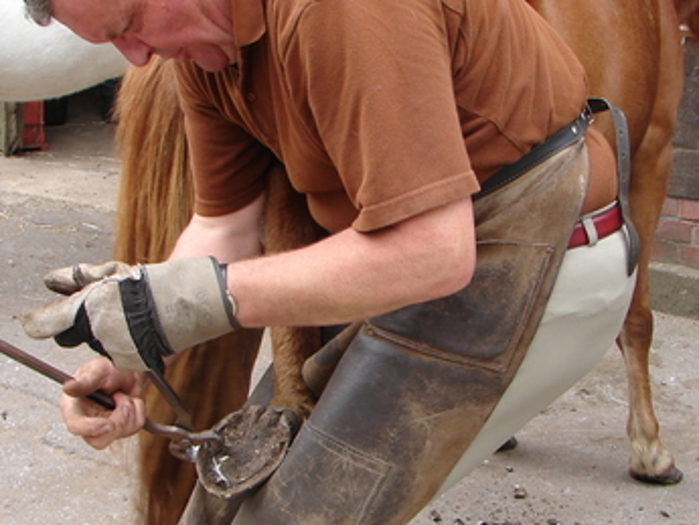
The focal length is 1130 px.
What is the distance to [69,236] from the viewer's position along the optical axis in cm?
534

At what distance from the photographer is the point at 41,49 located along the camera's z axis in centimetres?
440

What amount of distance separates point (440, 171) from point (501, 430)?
55 centimetres

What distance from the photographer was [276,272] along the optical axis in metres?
1.51

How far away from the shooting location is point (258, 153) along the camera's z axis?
201cm

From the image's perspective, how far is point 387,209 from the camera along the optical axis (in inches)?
54.8

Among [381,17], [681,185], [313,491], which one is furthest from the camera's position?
[681,185]

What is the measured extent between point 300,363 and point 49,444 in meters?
1.60

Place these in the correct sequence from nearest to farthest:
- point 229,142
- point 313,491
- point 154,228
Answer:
point 313,491 → point 229,142 → point 154,228

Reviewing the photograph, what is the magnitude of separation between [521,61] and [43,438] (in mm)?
2274

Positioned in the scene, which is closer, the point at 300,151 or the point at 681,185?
the point at 300,151

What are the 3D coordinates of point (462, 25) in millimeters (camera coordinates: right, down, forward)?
(150, -313, 1495)

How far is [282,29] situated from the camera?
142 centimetres

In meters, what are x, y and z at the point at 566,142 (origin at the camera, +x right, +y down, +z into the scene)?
(0.32, -0.18, 1.68)

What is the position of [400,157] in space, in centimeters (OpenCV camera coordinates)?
(6, -13, 138)

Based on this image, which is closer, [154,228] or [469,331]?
[469,331]

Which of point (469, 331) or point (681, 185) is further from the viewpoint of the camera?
point (681, 185)

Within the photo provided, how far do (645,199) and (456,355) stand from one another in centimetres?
181

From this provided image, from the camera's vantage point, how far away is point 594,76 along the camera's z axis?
282cm

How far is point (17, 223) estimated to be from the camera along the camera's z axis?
18.0 ft

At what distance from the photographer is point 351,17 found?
1.36 metres

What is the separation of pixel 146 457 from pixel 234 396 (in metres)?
0.21

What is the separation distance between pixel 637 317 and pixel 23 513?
1.82m
